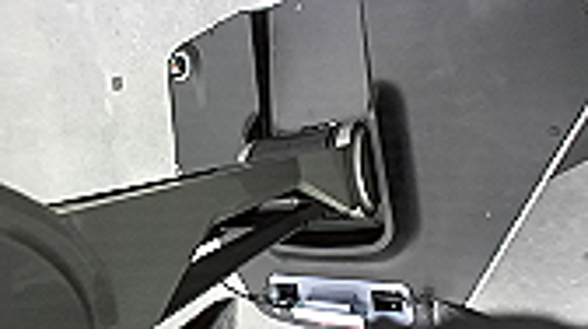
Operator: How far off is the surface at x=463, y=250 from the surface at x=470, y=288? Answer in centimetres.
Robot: ~4.7 centimetres.
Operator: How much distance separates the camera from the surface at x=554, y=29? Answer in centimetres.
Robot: ~33.2 centimetres.
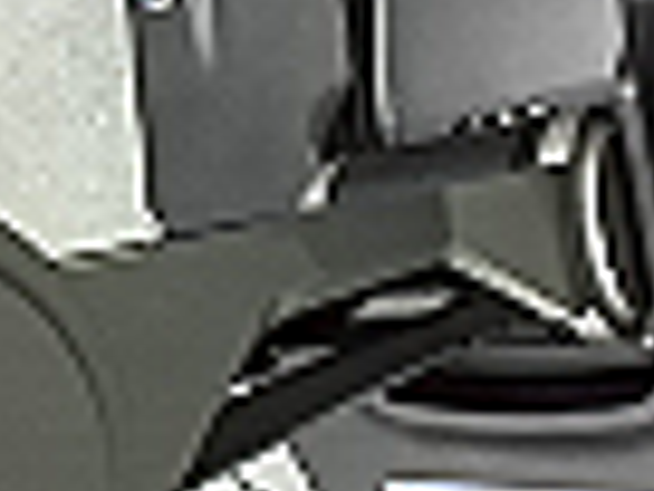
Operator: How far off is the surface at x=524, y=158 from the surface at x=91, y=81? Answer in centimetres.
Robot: ~88.8 centimetres.
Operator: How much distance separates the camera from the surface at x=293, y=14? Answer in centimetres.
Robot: ~62.7 centimetres.
